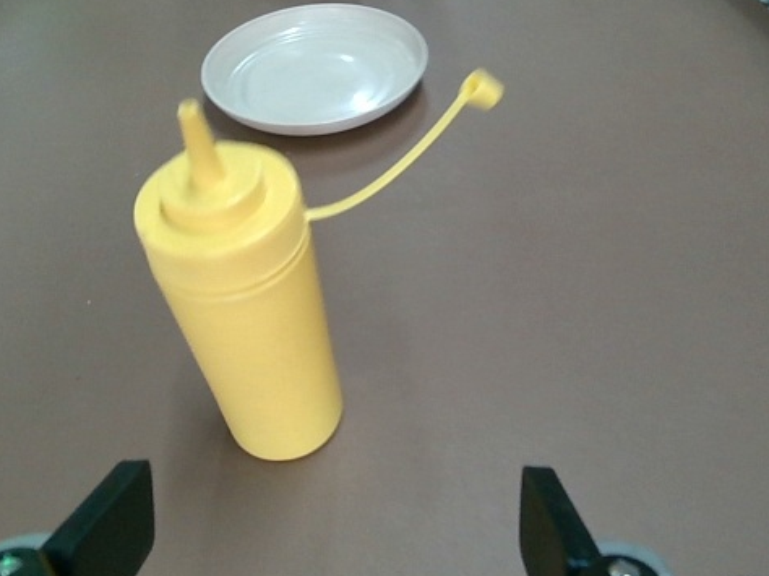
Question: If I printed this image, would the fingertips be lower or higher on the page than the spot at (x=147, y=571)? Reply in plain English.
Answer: In the image, the fingertips appear higher than the spot at (x=147, y=571).

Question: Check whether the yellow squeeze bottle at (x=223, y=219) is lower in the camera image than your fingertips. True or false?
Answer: False.

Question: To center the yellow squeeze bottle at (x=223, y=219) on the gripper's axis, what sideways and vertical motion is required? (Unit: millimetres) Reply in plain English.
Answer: In the gripper frame, pointing the fingers straight at the yellow squeeze bottle at (x=223, y=219) calls for a shift of 43 mm to the left and 64 mm up.

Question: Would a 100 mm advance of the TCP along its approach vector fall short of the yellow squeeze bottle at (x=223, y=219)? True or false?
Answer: false

